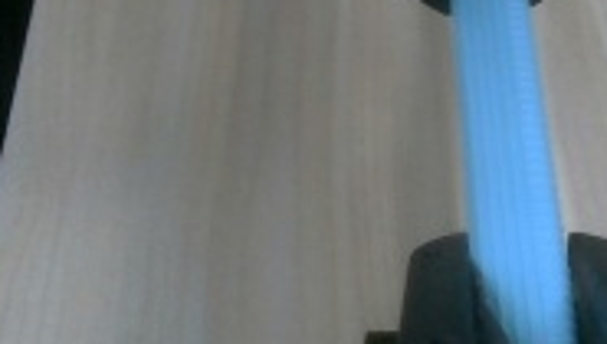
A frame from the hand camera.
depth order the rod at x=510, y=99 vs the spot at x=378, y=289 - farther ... The spot at x=378, y=289.
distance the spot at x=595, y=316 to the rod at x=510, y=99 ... 3.1cm.
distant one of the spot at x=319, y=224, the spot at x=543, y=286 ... The spot at x=319, y=224.
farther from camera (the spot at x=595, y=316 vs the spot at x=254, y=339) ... The spot at x=254, y=339.
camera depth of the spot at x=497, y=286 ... 8.2cm.
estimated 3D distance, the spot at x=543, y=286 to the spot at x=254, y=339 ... 7.4cm.
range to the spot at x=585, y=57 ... 15.6cm.
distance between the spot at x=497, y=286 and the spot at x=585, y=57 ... 9.3cm.
